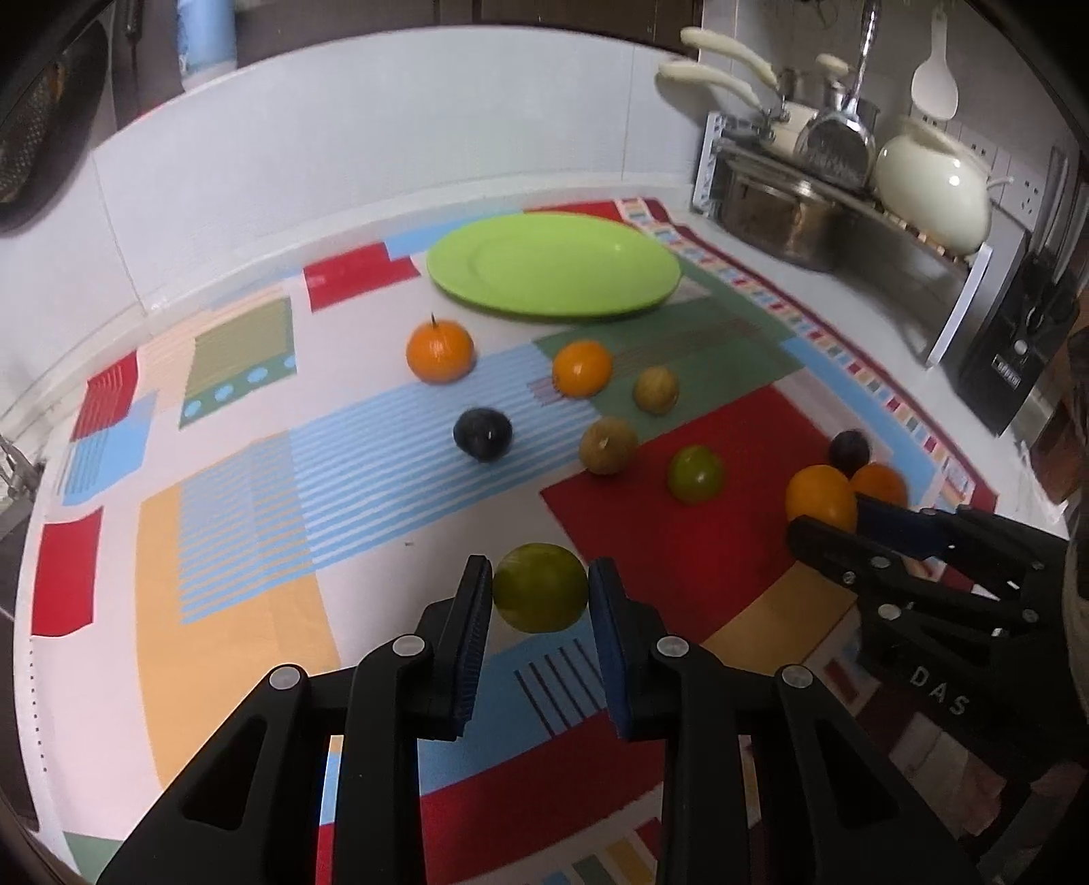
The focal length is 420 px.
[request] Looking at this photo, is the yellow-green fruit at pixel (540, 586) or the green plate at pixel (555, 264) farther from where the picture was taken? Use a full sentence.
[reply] Of the yellow-green fruit at pixel (540, 586) and the green plate at pixel (555, 264), the more distant from the viewpoint is the green plate.
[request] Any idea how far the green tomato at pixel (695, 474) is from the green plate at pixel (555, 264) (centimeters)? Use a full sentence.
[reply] The vector from the green tomato at pixel (695, 474) to the green plate at pixel (555, 264) has a length of 24.9 cm.
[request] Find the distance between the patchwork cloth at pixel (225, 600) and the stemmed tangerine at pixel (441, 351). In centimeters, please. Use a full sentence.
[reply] The segment joining the patchwork cloth at pixel (225, 600) and the stemmed tangerine at pixel (441, 351) has a length of 17.5 cm.
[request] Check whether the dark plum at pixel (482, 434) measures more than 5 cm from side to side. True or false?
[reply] False
